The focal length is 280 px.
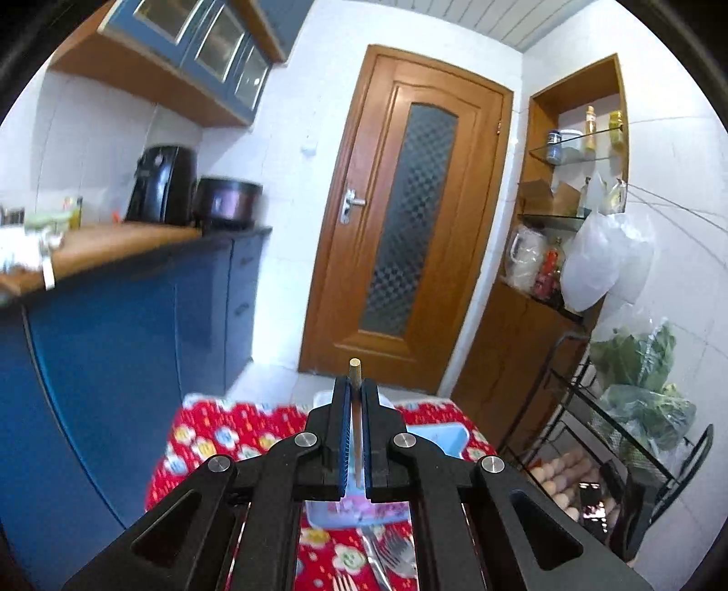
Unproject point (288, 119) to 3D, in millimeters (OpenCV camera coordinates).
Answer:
(-362, -988, 1170)

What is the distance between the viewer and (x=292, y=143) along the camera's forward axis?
1216mm

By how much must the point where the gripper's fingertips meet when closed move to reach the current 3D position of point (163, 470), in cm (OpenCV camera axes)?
(-27.8, 19.2, 15.0)

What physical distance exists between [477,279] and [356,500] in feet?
4.632

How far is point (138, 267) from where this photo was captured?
0.466m

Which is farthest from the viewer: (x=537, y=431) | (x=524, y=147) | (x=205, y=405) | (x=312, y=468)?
(x=524, y=147)

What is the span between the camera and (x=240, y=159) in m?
1.227

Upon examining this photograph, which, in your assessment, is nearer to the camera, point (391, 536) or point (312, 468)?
point (312, 468)

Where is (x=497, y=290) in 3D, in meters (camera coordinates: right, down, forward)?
(0.689, -0.104, 1.271)

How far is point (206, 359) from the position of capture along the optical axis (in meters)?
0.949

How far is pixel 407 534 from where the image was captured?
0.280 m

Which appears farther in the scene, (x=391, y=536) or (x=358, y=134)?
(x=358, y=134)

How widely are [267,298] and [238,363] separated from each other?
385 millimetres

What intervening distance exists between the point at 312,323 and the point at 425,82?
1494 mm

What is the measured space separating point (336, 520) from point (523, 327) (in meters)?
1.035

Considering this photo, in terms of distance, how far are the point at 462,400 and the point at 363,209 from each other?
1119 millimetres

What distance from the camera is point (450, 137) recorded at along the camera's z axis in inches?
47.80

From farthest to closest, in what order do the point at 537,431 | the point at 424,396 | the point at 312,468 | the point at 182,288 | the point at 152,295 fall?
1. the point at 424,396
2. the point at 537,431
3. the point at 182,288
4. the point at 152,295
5. the point at 312,468

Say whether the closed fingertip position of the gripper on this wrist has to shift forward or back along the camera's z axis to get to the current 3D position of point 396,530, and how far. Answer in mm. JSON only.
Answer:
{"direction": "forward", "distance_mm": 152}

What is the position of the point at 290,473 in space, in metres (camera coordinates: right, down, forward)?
(-0.017, 0.041, 0.060)

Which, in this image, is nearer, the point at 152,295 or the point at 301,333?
the point at 152,295

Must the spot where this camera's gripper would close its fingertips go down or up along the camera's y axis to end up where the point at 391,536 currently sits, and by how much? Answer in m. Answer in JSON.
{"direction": "down", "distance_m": 0.251}

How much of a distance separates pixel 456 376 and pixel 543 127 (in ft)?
5.101

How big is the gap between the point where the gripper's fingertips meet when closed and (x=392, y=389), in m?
1.592

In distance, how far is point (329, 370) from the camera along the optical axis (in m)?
1.619

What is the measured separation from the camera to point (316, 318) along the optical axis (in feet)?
4.973

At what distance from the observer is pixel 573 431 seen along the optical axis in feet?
1.818
